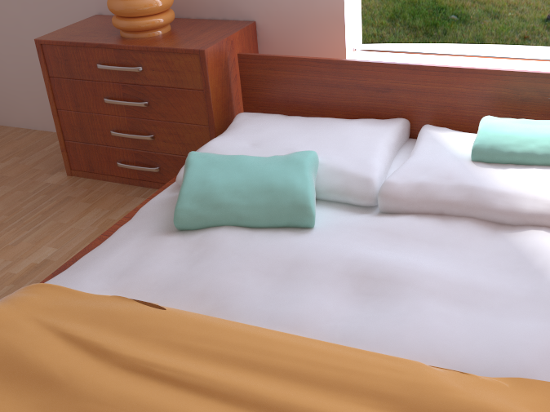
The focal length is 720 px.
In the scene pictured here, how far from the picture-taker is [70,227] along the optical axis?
2.84 metres

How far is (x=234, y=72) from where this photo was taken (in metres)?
2.87

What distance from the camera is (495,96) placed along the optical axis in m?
2.42

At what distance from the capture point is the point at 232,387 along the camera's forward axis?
4.77 ft

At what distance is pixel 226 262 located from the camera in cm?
192

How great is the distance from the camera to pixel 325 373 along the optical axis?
1.47 metres

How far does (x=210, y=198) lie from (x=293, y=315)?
1.74 feet

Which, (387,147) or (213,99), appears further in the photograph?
(213,99)

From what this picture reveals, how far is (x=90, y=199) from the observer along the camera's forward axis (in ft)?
9.98

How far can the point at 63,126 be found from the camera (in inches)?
124

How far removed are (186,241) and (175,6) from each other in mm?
1444

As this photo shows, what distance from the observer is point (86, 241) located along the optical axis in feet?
8.97

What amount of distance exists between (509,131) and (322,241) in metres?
0.68

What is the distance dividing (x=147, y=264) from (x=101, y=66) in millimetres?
1218

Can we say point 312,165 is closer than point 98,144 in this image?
Yes

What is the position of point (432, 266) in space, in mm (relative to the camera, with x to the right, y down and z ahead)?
(400, 154, 1832)

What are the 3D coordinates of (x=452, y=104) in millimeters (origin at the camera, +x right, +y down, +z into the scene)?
(616, -351, 2500)

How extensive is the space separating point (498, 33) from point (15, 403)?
156 inches

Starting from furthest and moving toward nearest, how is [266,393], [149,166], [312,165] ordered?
[149,166] → [312,165] → [266,393]

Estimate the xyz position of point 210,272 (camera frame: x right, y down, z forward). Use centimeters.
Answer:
(-17, 17, 188)

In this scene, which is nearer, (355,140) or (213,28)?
(355,140)

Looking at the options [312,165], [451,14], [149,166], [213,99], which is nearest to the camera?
[312,165]

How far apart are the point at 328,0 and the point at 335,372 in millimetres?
1745
